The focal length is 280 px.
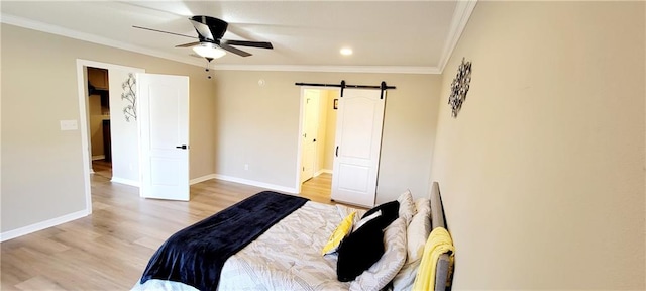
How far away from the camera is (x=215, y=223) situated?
8.00 feet

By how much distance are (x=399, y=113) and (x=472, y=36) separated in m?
2.79

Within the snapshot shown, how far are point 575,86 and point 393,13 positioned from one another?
1.78m

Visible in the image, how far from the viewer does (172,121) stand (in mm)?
4332

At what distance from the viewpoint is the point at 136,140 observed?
4984 millimetres

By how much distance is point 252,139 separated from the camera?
541 cm

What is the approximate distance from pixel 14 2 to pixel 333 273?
346cm

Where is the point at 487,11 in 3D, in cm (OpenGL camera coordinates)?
(78, 63, -133)

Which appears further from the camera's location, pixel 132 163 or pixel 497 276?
pixel 132 163

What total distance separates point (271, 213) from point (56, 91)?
287 centimetres

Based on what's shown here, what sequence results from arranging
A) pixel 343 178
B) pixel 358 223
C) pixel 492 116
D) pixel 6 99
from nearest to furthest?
pixel 492 116
pixel 358 223
pixel 6 99
pixel 343 178

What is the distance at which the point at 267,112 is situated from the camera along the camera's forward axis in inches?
206

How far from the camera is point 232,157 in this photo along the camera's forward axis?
5.64m

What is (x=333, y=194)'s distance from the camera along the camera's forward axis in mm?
5016

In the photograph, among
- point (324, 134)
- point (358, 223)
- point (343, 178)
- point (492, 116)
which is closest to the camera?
point (492, 116)

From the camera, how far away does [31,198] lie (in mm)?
3152

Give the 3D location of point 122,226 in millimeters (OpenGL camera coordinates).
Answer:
(-2448, -993, -3424)

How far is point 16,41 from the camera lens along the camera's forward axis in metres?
2.85

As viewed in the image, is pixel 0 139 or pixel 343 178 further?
pixel 343 178

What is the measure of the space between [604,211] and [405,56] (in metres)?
3.35

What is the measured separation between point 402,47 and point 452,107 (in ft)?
3.81

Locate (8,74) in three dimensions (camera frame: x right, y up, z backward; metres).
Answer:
(-3.18, 0.72, -2.83)

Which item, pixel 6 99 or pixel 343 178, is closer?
pixel 6 99
